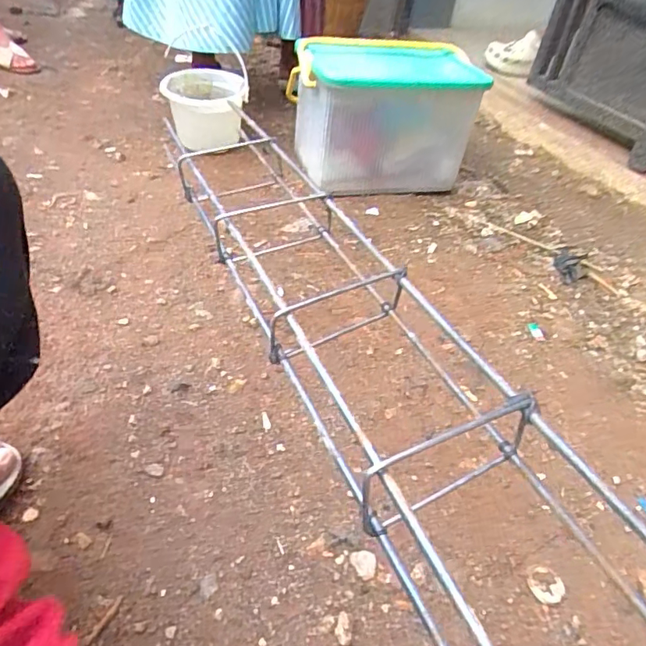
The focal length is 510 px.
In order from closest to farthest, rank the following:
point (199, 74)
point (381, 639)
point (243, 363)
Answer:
point (381, 639)
point (243, 363)
point (199, 74)

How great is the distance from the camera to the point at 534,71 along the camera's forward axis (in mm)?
1308

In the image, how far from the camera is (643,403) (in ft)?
2.30

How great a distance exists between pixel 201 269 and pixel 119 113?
0.71 m

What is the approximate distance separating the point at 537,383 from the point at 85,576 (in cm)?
58.0

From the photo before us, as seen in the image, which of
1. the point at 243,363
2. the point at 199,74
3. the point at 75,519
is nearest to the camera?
the point at 75,519

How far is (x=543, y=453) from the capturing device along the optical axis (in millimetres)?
614

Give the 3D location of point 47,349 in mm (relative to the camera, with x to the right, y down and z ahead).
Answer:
(-367, 35, 684)

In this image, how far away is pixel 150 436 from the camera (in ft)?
1.97

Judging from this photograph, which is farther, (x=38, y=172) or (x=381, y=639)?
(x=38, y=172)

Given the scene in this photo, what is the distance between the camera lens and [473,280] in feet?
2.81

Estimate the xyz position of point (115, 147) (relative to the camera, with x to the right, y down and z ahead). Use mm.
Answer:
(-461, -389, 1144)

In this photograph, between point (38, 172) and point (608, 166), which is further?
point (608, 166)

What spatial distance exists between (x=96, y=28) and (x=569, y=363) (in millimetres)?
2049

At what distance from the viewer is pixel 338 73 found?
3.163ft

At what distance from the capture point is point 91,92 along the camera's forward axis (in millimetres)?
1410

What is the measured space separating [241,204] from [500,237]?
1.654 feet

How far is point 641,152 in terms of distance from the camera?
115.4 centimetres

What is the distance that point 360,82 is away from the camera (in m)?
0.92

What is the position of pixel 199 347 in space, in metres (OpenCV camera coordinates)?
(-0.172, 0.034, 0.716)

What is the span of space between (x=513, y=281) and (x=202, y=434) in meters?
0.57

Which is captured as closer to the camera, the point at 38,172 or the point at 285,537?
the point at 285,537

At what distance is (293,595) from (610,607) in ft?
1.04
